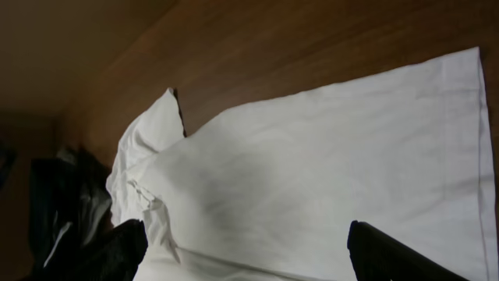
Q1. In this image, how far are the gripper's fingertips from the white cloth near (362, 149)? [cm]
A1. 23.6

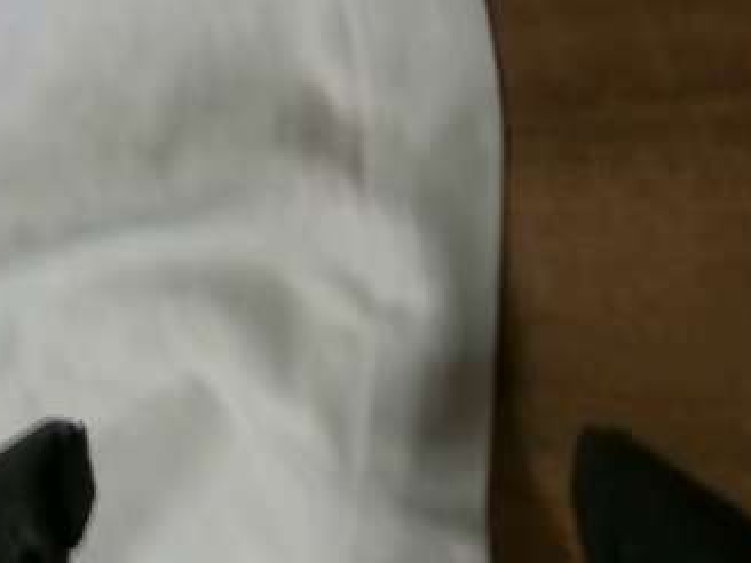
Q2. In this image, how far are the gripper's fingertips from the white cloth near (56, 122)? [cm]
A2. 11.4

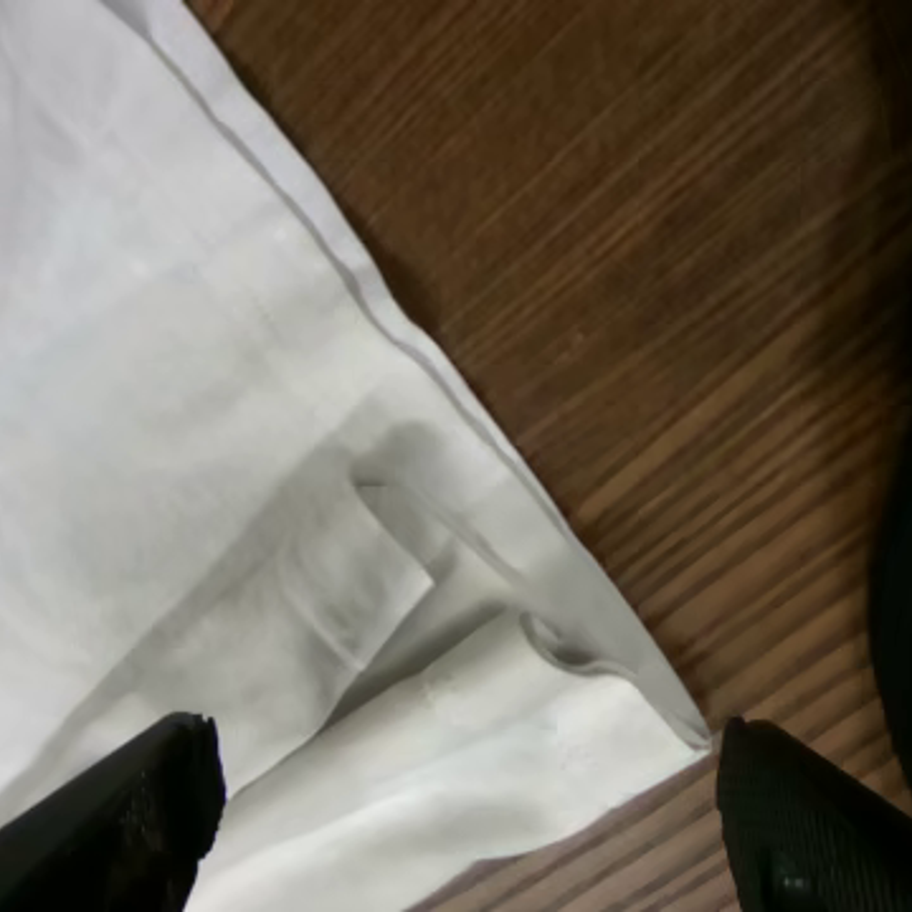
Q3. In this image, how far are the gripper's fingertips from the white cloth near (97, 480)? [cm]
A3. 13.3

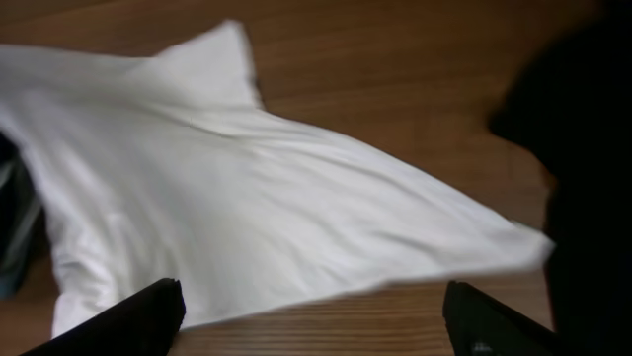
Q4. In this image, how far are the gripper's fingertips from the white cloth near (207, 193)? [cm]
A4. 40.3

